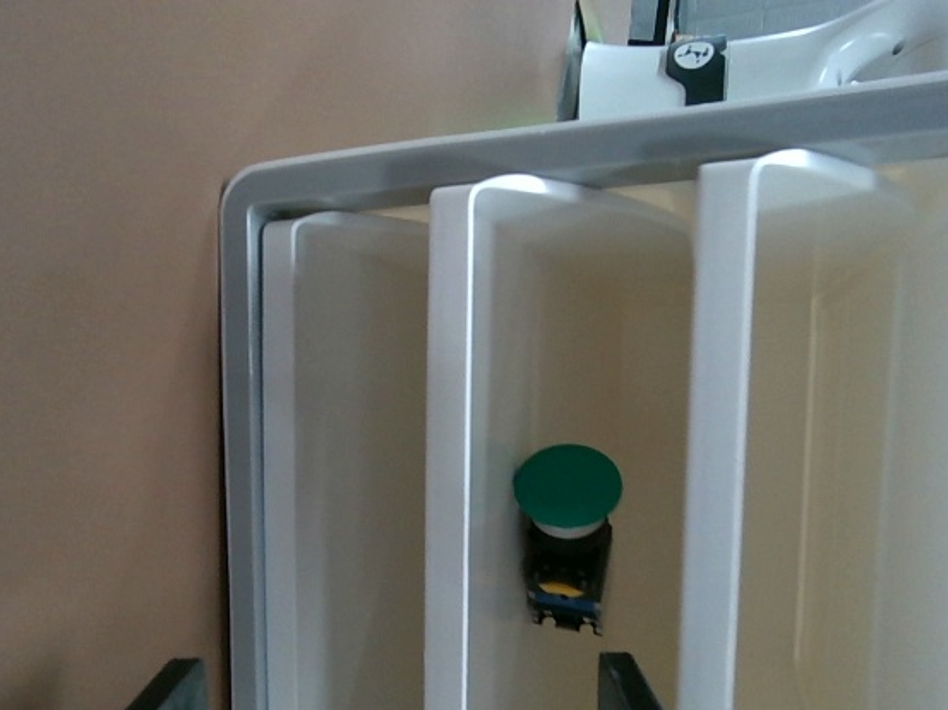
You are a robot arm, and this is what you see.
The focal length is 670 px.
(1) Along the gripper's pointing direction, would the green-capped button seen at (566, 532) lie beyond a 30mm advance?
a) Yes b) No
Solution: a
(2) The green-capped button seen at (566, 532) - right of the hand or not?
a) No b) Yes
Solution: b
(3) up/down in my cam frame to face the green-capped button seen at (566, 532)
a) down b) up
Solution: b
